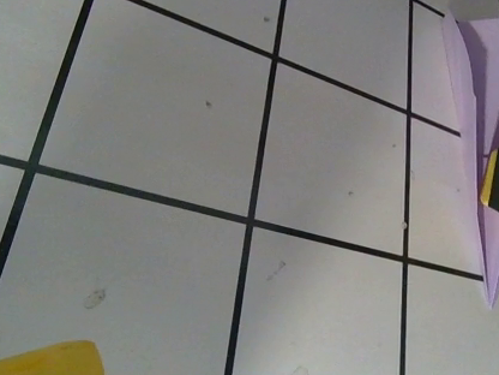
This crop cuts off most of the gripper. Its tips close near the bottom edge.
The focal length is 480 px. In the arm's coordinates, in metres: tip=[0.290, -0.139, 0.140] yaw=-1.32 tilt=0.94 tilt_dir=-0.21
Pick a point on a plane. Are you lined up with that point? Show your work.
Plane: at (490, 81)
Spot straight below the gripper: (157, 363)
Offset right in the image ≈ 0.231 m
Offset up in the image ≈ 0.209 m
Image right, in the arm's axes = (cos(yaw), sin(yaw)) = (cos(-1.32), sin(-1.32)) = (0.248, -0.969)
Image up, in the arm's axes = (-sin(yaw), cos(yaw)) = (0.969, 0.248)
Move = offset right × image right + offset up × image up = 0.231 × (0.248, -0.969) + 0.209 × (0.969, 0.248) = (0.260, -0.172) m
Target = tip + move = (0.290, -0.139) + (0.260, -0.172) = (0.550, -0.311) m
Distance to move = √(0.260² + (-0.172)²) = 0.312 m
Lined up (within 0.02 m)? 0.312 ≥ 0.02, so no
